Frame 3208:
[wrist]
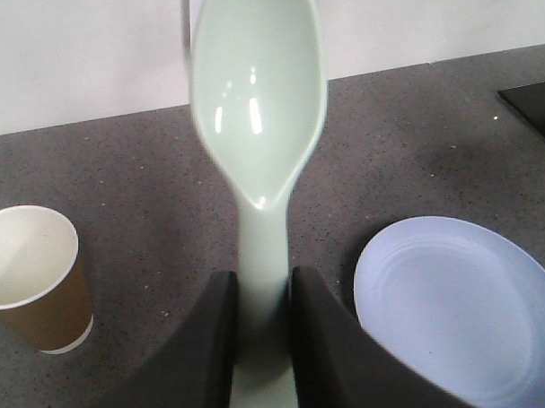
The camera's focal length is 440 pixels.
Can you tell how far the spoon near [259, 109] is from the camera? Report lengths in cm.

12.2 centimeters

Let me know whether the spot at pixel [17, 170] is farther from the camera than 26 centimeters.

Yes

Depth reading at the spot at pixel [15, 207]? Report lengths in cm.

35.3 centimeters

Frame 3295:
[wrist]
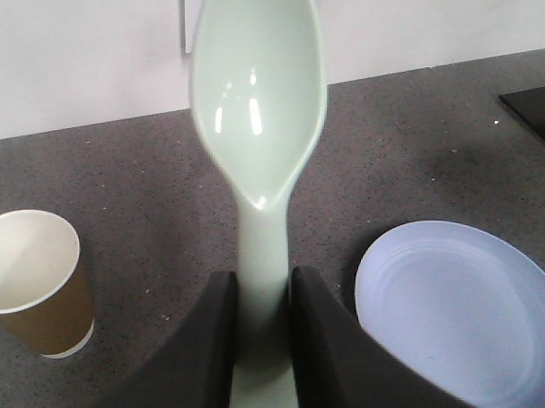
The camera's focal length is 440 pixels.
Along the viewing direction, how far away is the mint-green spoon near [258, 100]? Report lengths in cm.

12.2 centimeters

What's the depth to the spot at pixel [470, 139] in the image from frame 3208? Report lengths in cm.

66.2 centimeters

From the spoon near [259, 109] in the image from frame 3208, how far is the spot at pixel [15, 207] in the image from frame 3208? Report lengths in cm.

31.0 centimeters

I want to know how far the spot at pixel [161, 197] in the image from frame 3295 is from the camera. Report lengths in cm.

54.8 centimeters

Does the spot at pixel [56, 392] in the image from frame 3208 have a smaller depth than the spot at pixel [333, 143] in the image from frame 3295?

Yes

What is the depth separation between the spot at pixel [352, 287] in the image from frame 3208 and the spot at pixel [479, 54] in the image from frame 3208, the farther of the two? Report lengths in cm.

32.2 centimeters

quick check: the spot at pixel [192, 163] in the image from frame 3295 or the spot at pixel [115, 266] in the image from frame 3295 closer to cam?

The spot at pixel [115, 266] in the image from frame 3295

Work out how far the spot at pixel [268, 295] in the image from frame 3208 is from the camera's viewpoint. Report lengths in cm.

10.9 centimeters

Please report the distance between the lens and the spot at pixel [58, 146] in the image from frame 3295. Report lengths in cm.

58.3 centimeters

